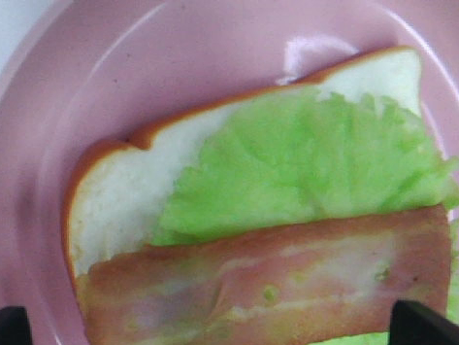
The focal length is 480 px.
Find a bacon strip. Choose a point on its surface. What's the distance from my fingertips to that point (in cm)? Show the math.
Where the fingertips would meet: at (209, 337), depth ≈ 12.1 cm
Bacon strip: at (174, 313), depth ≈ 14.6 cm
Forward = object depth − fingertip depth = 14.6 − 12.1 = 2.5 cm
Right of the fingertips ≈ -1.1 cm
Down from the fingertips ≈ -0.1 cm
Straight-line distance = √(forward² + right² + down²) = √(2.5² + (-1.1)² + (-0.1)²) = 2.7 cm
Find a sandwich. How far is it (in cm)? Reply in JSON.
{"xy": [246, 238], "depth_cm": 15.4}
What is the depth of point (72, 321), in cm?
16.7
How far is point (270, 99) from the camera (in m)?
0.155
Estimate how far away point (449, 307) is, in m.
0.181
